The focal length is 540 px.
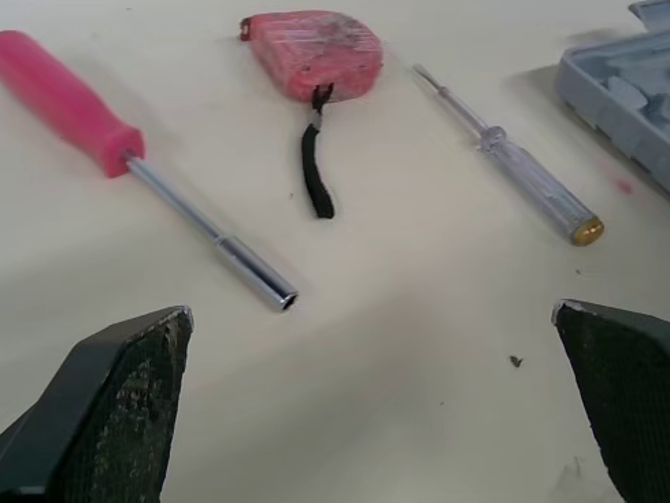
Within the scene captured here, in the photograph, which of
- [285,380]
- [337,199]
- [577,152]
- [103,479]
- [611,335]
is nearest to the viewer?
[103,479]

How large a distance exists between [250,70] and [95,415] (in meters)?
0.22

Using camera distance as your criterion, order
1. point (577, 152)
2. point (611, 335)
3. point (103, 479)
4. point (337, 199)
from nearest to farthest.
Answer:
point (103, 479) → point (611, 335) → point (337, 199) → point (577, 152)

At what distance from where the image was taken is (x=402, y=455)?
0.502ft

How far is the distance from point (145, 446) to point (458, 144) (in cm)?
20.4

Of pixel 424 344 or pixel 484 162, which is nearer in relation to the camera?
pixel 424 344

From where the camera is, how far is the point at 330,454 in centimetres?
14.9

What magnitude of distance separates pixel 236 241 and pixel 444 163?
0.10 meters

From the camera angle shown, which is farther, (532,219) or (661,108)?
(661,108)

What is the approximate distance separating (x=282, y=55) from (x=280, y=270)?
0.12m

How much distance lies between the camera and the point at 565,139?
0.856ft

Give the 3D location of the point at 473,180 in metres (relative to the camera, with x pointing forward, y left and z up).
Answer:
(0.232, -0.059, 0.030)

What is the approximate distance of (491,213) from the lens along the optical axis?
0.726 ft

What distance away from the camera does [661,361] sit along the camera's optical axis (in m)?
0.07

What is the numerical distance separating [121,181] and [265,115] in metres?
0.07

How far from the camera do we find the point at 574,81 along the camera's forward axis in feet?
0.90

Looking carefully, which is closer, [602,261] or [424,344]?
[424,344]

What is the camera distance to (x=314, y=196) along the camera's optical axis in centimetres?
20.8

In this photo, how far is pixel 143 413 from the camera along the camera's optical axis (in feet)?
0.25

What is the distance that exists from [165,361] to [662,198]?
0.24 metres

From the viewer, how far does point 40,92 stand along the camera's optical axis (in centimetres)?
20.5

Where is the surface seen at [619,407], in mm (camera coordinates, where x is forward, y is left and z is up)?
(82, -43, -24)

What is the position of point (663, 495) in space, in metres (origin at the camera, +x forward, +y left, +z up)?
(0.071, -0.044, -0.033)
